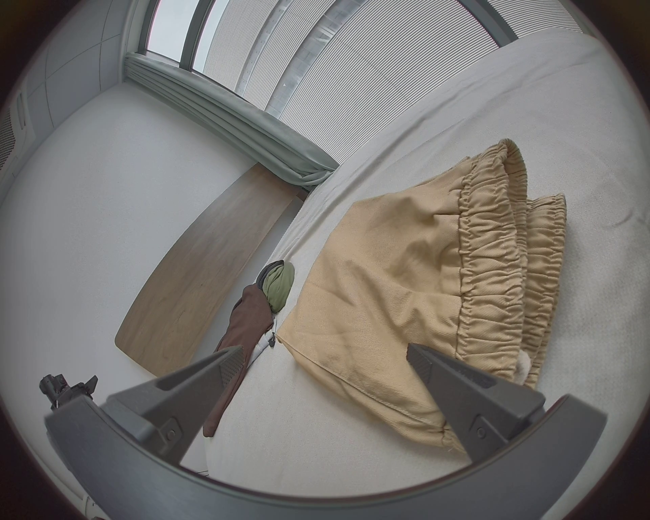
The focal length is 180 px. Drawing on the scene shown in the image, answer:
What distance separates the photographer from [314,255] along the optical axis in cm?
40.1

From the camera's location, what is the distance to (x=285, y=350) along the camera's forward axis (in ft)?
0.842

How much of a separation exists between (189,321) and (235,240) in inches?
19.44

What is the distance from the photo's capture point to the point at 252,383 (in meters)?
0.276

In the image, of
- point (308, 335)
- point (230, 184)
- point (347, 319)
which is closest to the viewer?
point (347, 319)

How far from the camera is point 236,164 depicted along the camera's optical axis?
3.600 ft

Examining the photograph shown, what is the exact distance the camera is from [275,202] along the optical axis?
1134 millimetres

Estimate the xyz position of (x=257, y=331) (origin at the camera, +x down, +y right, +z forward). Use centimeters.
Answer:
(15.2, -14.2, 34.6)

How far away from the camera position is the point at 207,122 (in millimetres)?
931

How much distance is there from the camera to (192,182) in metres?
0.899

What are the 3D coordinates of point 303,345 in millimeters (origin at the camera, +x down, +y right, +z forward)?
(78, -19, 151)

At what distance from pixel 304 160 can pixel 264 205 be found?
412 millimetres

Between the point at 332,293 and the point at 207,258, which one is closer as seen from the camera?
the point at 332,293

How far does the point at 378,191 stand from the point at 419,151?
0.368 ft

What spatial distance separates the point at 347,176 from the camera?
2.139 feet

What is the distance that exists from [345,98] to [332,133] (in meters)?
0.243

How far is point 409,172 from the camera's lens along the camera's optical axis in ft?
0.853

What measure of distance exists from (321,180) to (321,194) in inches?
13.69

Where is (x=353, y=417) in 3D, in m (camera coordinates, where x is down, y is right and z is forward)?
(0.124, 0.023, 0.109)

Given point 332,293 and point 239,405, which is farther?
point 239,405

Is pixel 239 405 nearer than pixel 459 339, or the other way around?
pixel 459 339

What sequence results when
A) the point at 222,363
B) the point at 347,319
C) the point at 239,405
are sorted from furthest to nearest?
the point at 239,405, the point at 347,319, the point at 222,363

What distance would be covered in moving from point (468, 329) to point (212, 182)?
52.12 inches
